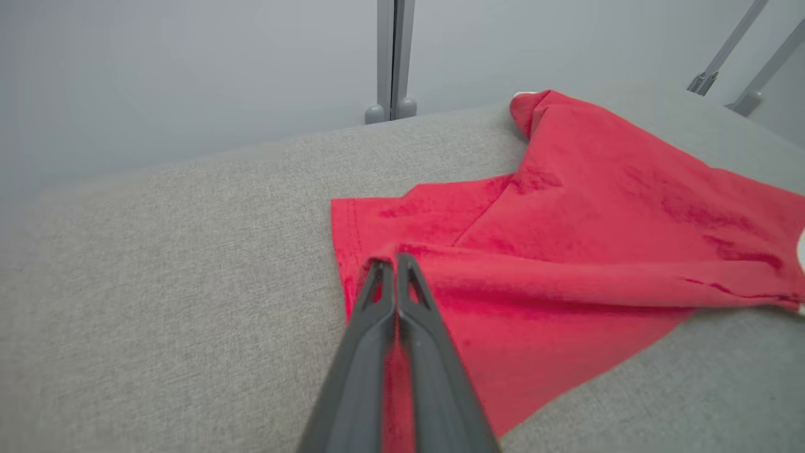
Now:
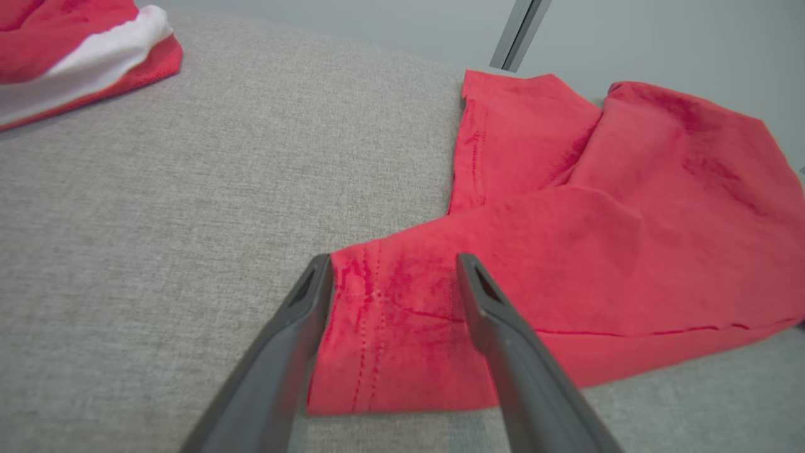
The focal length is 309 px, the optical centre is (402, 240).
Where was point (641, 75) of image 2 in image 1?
[527, 45]
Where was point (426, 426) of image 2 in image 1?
out of view
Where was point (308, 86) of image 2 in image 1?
[137, 348]
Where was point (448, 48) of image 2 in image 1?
[323, 90]
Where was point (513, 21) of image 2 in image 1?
[379, 39]
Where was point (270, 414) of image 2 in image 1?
on the gripper
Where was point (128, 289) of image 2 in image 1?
out of view
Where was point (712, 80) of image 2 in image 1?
[596, 24]
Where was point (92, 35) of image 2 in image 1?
out of view
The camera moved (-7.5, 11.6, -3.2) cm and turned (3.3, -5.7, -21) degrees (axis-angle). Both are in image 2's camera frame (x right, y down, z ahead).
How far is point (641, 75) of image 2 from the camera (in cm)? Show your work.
Match in image 1: (527, 45)
Lens distortion: too large to triangulate
Estimated depth ≈ 63.9 cm
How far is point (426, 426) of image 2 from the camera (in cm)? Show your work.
Match in image 1: out of view, so can't triangulate
Estimated depth ≈ 9.9 cm
